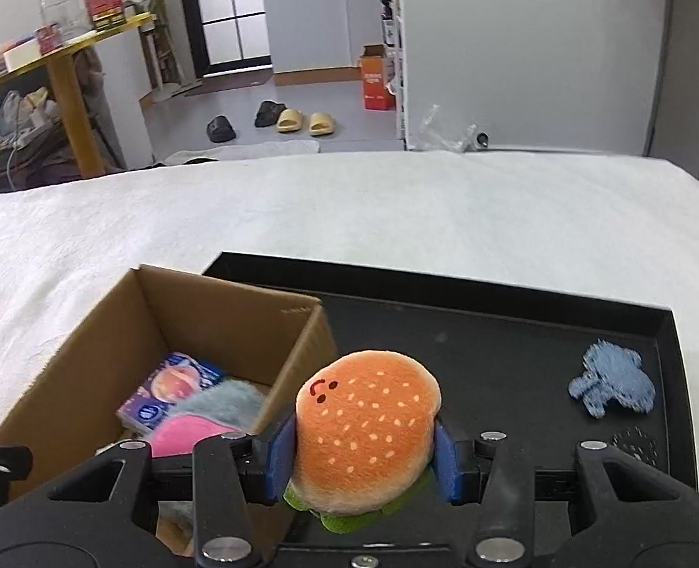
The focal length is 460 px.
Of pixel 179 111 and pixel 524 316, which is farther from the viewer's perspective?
pixel 179 111

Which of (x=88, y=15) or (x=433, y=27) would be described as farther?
(x=433, y=27)

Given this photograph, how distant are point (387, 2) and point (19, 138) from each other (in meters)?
1.372

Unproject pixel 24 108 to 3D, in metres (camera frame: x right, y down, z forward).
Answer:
(-1.094, -0.599, 1.196)

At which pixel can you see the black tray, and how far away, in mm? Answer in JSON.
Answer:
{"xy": [508, 329], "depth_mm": 348}

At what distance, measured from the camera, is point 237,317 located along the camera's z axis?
0.289 meters

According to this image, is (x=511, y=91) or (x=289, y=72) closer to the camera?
(x=511, y=91)

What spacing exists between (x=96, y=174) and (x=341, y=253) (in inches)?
39.88

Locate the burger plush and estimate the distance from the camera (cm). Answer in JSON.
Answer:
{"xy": [368, 432], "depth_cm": 11.2}

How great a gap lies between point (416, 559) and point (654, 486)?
0.049 m

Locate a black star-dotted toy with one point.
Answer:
(636, 444)

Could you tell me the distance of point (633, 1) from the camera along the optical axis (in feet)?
3.576

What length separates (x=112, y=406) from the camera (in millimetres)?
286

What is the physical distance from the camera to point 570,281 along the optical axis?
1.306 feet

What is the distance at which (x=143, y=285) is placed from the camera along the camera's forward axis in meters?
0.305

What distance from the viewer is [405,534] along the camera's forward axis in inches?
9.39

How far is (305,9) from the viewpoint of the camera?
226.6 centimetres

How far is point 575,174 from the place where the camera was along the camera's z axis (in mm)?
554

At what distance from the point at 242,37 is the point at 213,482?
10.937ft

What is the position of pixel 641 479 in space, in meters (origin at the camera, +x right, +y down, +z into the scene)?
(0.055, 0.036, 0.069)
